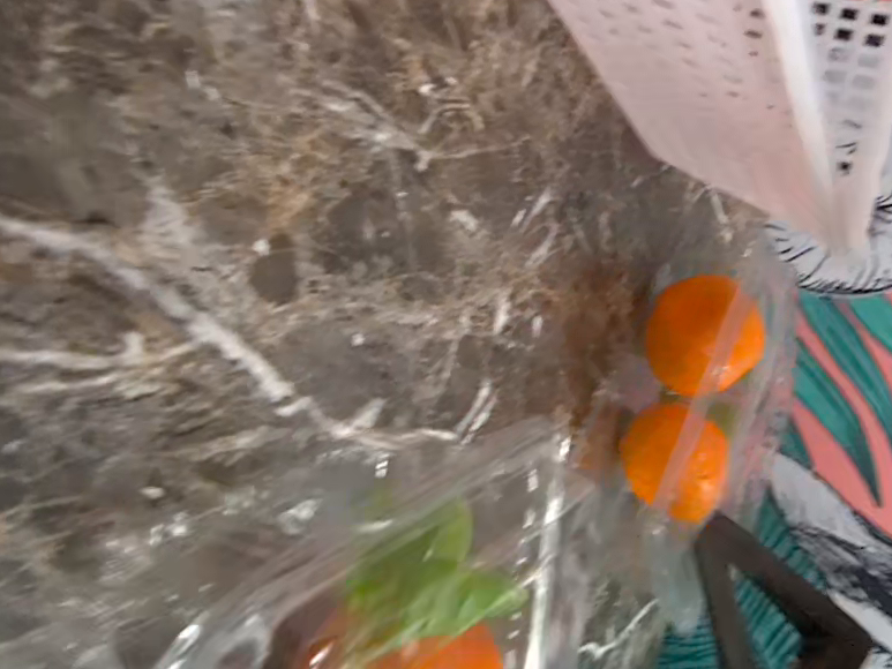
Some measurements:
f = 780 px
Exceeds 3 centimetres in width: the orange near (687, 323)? yes
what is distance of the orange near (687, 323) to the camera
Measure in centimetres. Maybe 40.1 centimetres.
